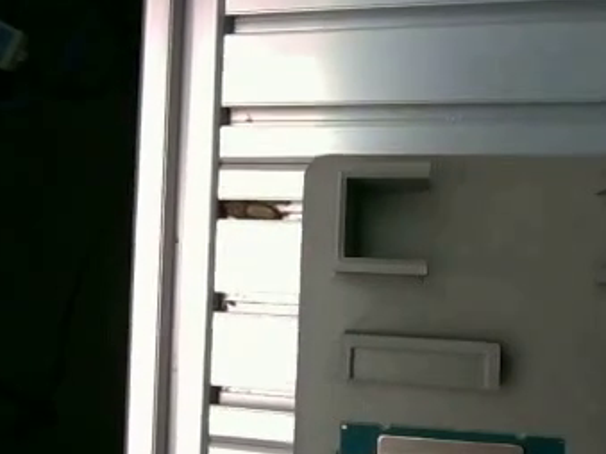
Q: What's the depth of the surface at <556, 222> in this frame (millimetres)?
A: Around 273 mm
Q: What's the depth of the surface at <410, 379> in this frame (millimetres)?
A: Around 274 mm
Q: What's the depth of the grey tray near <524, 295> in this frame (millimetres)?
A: Around 273 mm
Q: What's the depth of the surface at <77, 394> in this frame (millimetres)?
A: Around 1046 mm
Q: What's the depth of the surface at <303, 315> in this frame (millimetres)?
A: Around 283 mm
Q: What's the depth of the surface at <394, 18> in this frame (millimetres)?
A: Around 294 mm
